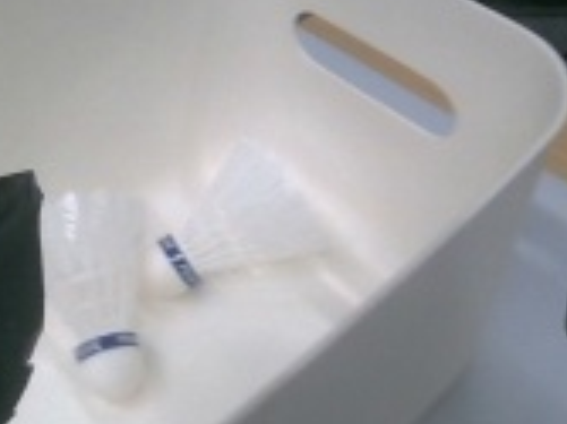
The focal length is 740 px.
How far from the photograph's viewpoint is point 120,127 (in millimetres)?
333

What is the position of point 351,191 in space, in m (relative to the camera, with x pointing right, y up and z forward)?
(0.029, 0.009, 0.327)

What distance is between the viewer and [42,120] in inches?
11.88

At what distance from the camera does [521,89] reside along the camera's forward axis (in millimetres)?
233

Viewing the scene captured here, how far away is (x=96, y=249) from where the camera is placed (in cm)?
30.3

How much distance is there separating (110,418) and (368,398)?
0.440ft

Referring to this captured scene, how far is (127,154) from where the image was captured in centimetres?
34.5

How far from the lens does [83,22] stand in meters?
0.29

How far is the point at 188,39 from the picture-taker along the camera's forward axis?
327 mm

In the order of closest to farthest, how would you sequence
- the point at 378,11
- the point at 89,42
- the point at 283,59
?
the point at 378,11
the point at 89,42
the point at 283,59

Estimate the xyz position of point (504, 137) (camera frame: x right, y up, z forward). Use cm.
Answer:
(7.3, 2.5, 25.0)

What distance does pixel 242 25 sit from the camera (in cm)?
32.0

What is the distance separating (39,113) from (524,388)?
229 millimetres

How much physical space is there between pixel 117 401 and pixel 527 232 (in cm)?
20.6

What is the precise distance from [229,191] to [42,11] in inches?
4.84

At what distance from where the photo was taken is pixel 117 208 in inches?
12.22

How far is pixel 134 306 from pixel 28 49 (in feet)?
0.37

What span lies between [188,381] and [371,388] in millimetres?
122

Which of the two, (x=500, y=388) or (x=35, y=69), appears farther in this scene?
(x=500, y=388)

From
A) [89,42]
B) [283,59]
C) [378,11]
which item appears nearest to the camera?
[378,11]

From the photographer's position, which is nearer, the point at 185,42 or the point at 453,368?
the point at 453,368

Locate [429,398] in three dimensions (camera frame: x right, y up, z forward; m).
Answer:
(0.054, -0.070, 0.285)
